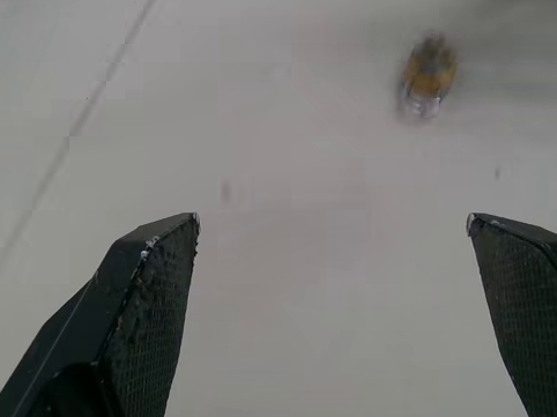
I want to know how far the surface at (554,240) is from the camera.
7.4 centimeters
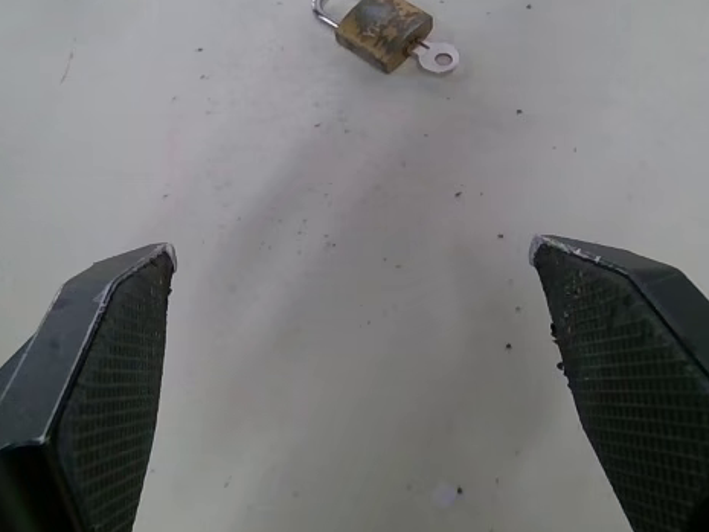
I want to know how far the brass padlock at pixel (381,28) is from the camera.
17.0 centimeters
